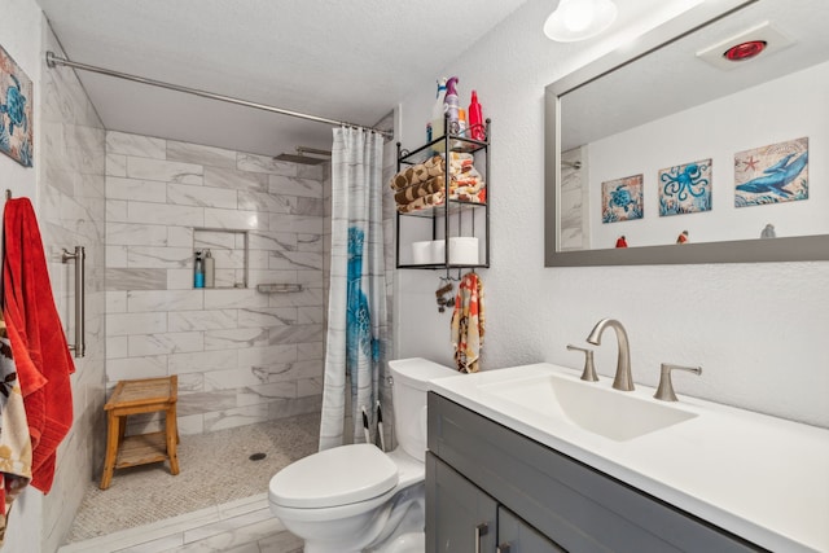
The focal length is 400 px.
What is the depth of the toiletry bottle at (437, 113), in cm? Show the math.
Opposite edges: (438, 79), (435, 139)
True size ~ 26.3 cm
Size in the image = sqrt((438 - 435)**2 + (139 - 79)**2) = 60 px
Distance from the camera = focal length * true size / size in the image = 400 * 26.3 / 60 = 175.3 cm
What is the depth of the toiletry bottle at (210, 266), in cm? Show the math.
Opposite edges: (209, 249), (210, 288)
True size ~ 31.9 cm
Size in the image = sqrt((210 - 209)**2 + (288 - 249)**2) = 39 px
Distance from the camera = focal length * true size / size in the image = 400 * 31.9 / 39 = 327.2 cm
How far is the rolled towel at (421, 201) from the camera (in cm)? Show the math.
Opposite edges: (398, 209), (444, 197)
True size ~ 20.1 cm
Size in the image = sqrt((444 - 398)**2 + (209 - 197)**2) = 48 px
Distance from the camera = focal length * true size / size in the image = 400 * 20.1 / 48 = 167.5 cm
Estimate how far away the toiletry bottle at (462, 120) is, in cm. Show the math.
Opposite edges: (462, 107), (463, 137)
True size ~ 12.6 cm
Size in the image = sqrt((463 - 462)**2 + (137 - 107)**2) = 30 px
Distance from the camera = focal length * true size / size in the image = 400 * 12.6 / 30 = 168.0 cm
